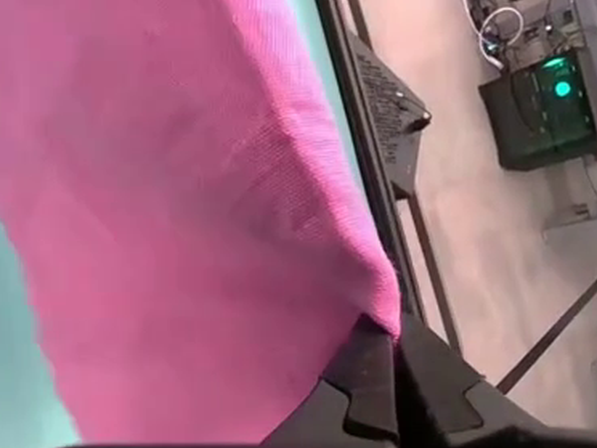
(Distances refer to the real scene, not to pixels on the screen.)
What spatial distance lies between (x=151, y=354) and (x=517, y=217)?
261.8 centimetres

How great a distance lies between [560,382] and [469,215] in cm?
103.3

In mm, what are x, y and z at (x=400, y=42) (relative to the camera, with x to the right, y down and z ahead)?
(415, -733, 2126)

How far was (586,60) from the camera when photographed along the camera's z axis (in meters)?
2.279

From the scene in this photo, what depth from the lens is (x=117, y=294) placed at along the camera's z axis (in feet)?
0.543

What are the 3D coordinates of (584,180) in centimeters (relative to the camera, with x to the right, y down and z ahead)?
(155.1, -23.5, 274.0)

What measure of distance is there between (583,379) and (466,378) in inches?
121.92

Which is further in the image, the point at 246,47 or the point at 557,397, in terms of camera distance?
the point at 557,397

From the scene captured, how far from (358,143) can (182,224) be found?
39.9cm

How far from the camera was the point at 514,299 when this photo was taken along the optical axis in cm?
235.2

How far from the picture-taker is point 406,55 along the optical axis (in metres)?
2.143

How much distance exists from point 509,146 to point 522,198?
1.014 ft

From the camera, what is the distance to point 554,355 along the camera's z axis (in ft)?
8.169

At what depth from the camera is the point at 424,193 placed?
79.54 inches

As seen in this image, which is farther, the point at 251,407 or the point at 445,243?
the point at 445,243

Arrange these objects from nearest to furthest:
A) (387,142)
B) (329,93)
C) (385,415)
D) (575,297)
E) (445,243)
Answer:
(385,415)
(329,93)
(387,142)
(445,243)
(575,297)

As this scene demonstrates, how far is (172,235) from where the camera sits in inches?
5.61

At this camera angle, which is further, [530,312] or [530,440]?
[530,312]

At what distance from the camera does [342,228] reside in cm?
10.5

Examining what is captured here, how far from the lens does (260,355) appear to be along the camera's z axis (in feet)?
0.440

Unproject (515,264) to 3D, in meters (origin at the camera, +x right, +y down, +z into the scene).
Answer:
(1.035, 0.191, 2.416)

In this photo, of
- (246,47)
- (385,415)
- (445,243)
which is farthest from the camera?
(445,243)

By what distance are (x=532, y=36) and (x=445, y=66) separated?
61.5 centimetres
